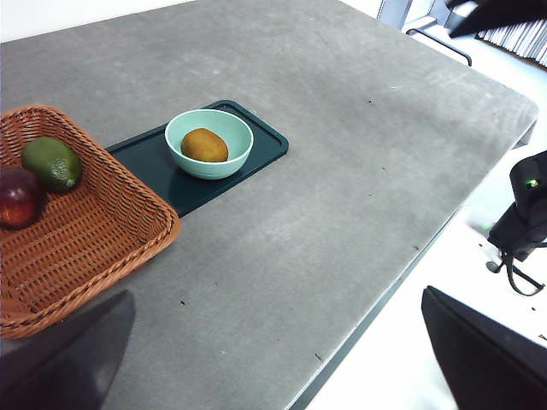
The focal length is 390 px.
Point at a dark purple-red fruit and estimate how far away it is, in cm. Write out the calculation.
Position in the image: (17, 199)
Edges: (23, 168), (23, 227)
Apparent span = 227 - 168 = 59 px
True span ≈ 6.5 cm
Distance = focal length * true span / apparent span = 390 * 6.5 / 59 = 43.0 cm
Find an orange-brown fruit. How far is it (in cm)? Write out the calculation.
Position in the image: (203, 143)
Edges: (182, 140), (227, 149)
Apparent span = sqrt((227 - 182)^2 + (149 - 140)^2) = 46 px
True span ≈ 6.4 cm
Distance = focal length * true span / apparent span = 390 * 6.4 / 46 = 54.3 cm
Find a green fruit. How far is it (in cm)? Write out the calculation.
Position in the image: (54, 163)
Edges: (31, 142), (75, 184)
Apparent span = sqrt((75 - 31)^2 + (184 - 142)^2) = 61 px
True span ≈ 7.2 cm
Distance = focal length * true span / apparent span = 390 * 7.2 / 61 = 46.0 cm
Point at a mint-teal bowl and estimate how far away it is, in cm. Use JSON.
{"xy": [212, 167], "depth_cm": 52.0}
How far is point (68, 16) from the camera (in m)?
0.769
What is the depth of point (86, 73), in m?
0.685
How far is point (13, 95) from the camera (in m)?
0.614
